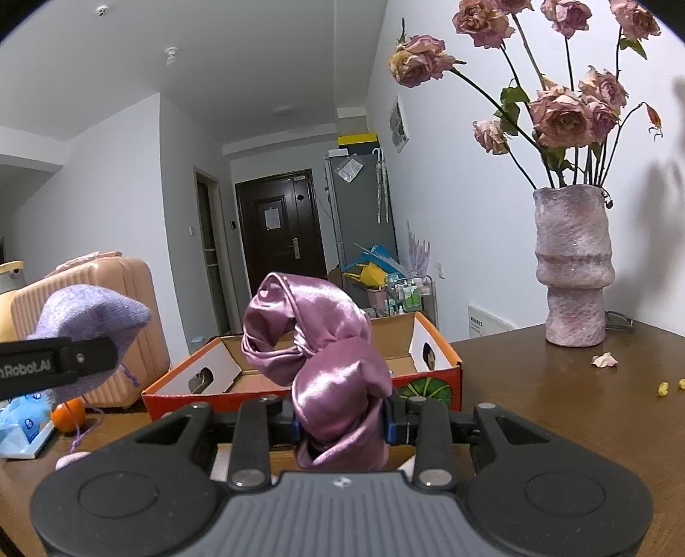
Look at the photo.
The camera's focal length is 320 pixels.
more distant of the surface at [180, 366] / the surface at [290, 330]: the surface at [180, 366]
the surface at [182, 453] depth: 0.061 meters
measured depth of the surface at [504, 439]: 0.067 meters
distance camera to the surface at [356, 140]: 2.811 meters
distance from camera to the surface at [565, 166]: 0.321 meters
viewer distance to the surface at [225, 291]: 3.835 meters
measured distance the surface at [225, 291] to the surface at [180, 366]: 3.708 meters
